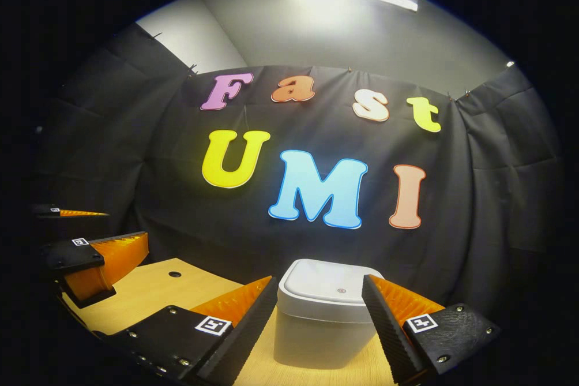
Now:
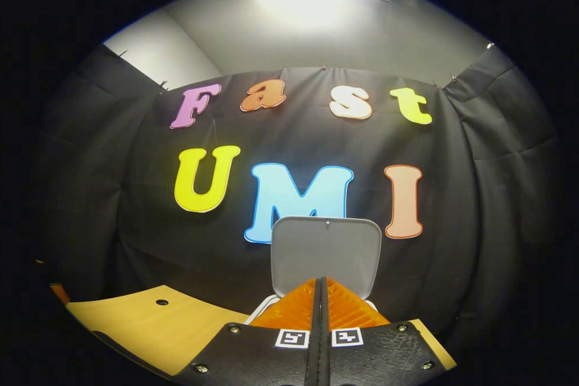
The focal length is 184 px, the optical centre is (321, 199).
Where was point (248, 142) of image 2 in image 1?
[278, 129]
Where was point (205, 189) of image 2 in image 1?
[233, 167]
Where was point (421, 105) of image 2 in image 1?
[433, 114]
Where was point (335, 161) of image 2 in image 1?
[353, 155]
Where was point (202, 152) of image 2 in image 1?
[232, 134]
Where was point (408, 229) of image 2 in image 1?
[408, 221]
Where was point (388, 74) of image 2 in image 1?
[407, 82]
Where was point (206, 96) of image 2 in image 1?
[238, 83]
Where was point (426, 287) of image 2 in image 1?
[418, 275]
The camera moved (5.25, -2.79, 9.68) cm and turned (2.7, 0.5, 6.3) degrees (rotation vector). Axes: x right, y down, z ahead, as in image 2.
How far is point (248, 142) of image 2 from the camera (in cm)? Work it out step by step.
Same point in image 1: (278, 129)
Lens distortion: too large to triangulate
Depth ≈ 61.3 cm
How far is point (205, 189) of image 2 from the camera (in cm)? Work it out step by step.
Same point in image 1: (233, 167)
Lens distortion: too large to triangulate
Depth ≈ 57.3 cm
